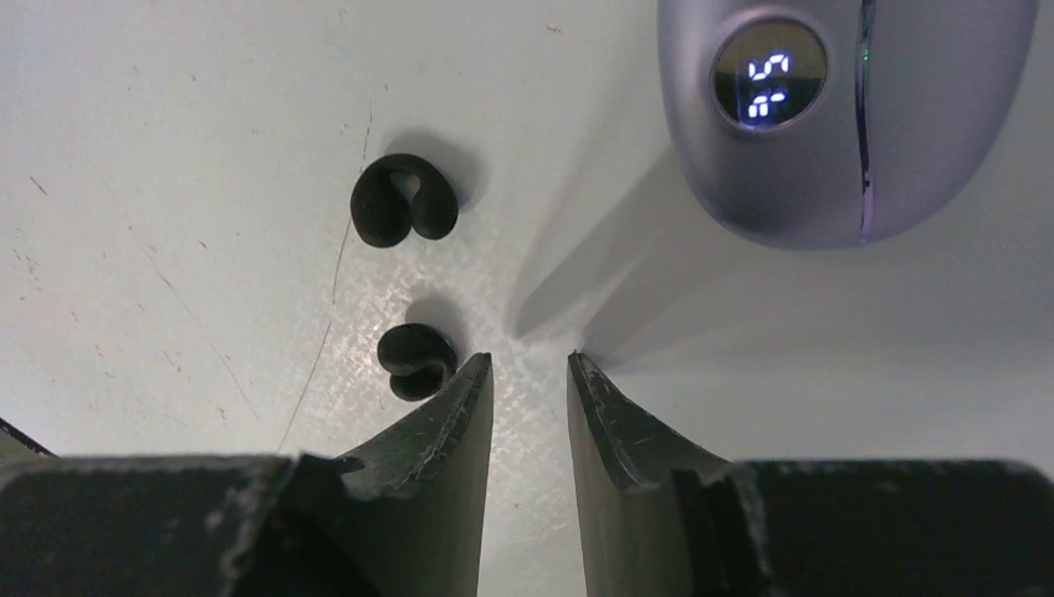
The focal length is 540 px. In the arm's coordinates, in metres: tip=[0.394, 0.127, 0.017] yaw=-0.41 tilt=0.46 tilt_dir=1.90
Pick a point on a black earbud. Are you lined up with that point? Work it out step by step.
Black earbud: at (385, 217)
Where the gripper would land: (535, 351)
Gap right in the image ~ -0.035 m
Gap up in the image ~ 0.040 m
Image right, in the arm's axes = (cos(yaw), sin(yaw)) = (cos(-0.41), sin(-0.41)) = (0.917, -0.399)
Image up, in the arm's axes = (-sin(yaw), cos(yaw)) = (0.399, 0.917)
Move = gap right * image right + gap up * image up = -0.035 * (0.917, -0.399) + 0.040 * (0.399, 0.917) = (-0.016, 0.051) m
New position = tip + move = (0.394, 0.127) + (-0.016, 0.051) = (0.378, 0.178) m
Distance to move = sqrt((-0.016)**2 + 0.051**2) = 0.053 m
Lined up (within 0.02 m)? 0.053 >= 0.02, so no
